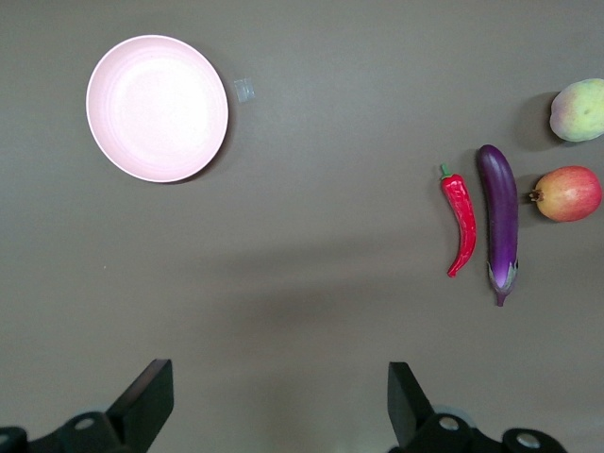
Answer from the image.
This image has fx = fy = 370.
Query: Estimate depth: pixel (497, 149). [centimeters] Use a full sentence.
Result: The camera sees pixel (497, 149) at a depth of 52.2 cm.
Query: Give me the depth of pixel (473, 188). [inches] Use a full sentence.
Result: Pixel (473, 188) is at a depth of 21.8 in.
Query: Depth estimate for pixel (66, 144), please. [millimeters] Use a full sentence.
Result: The range from the camera to pixel (66, 144) is 540 mm.
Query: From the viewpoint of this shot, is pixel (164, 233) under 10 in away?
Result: nope
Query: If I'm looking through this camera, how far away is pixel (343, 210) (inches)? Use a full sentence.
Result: From the viewpoint of this photo, pixel (343, 210) is 22.0 in away.
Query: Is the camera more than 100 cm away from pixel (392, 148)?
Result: nope
